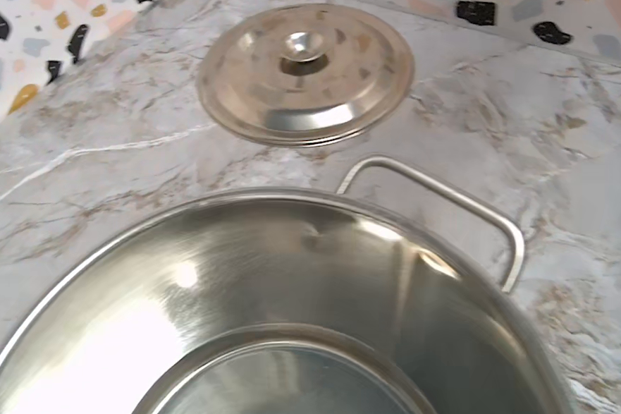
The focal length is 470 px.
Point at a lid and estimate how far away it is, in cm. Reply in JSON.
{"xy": [306, 73], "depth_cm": 55.7}
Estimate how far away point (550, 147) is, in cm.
47.5
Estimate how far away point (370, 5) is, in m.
0.649
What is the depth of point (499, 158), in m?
0.475
